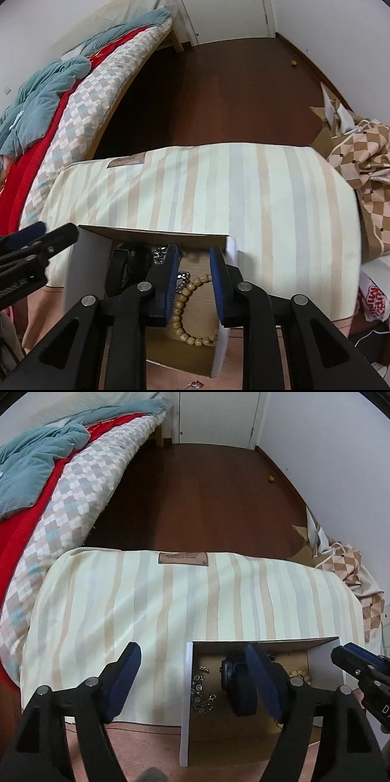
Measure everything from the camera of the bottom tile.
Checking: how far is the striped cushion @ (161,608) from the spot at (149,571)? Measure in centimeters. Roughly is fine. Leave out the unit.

6

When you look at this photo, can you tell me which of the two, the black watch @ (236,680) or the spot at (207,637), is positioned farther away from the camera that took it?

spot at (207,637)

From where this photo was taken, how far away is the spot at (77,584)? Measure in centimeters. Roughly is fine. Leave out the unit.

25

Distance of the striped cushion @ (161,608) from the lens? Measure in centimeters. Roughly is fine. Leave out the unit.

23

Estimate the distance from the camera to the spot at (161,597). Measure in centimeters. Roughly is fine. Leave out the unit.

24

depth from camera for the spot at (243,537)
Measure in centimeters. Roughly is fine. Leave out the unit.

94

